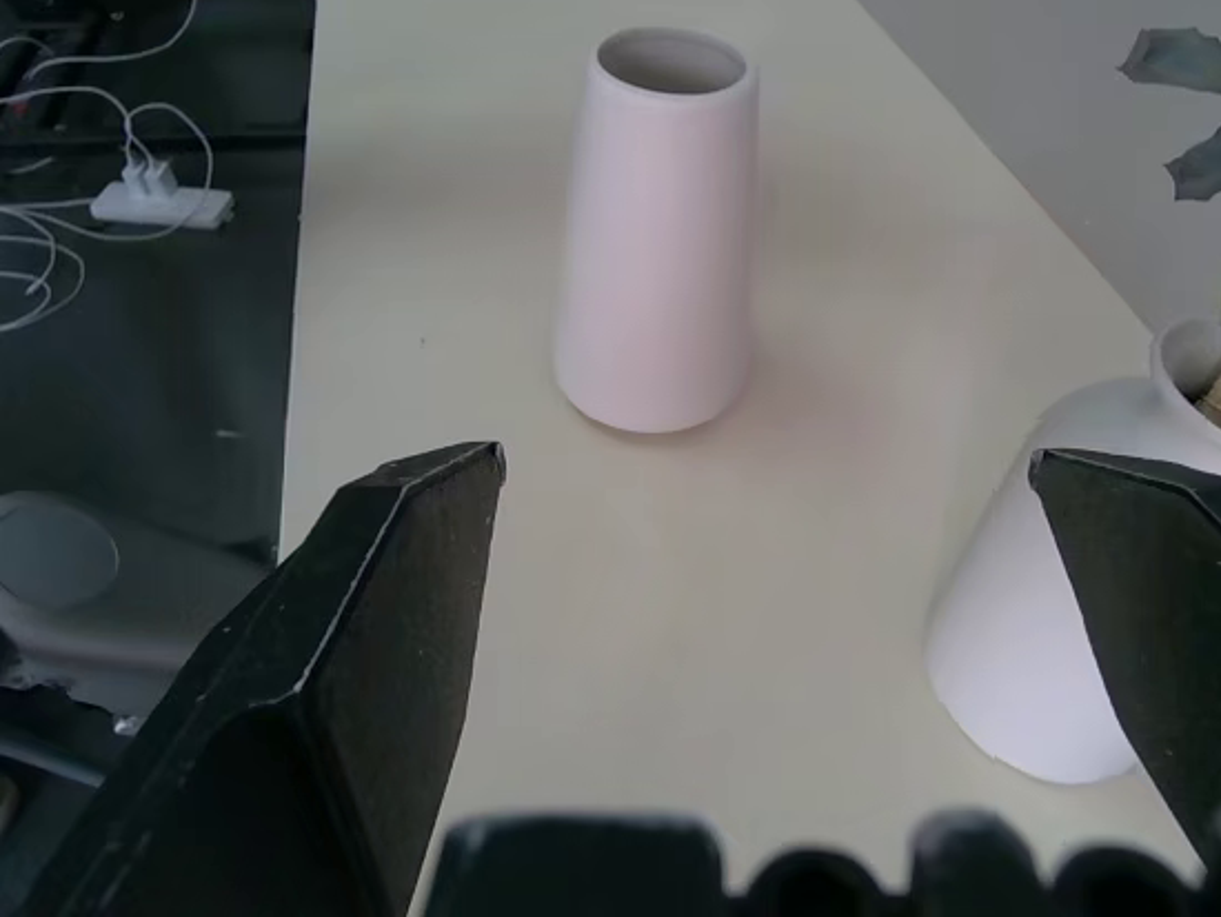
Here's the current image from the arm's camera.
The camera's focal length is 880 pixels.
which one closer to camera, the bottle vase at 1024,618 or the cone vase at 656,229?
the bottle vase
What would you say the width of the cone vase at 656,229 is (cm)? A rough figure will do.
6cm
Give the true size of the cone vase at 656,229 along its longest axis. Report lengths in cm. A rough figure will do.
14cm
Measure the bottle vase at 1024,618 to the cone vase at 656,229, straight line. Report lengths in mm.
159mm
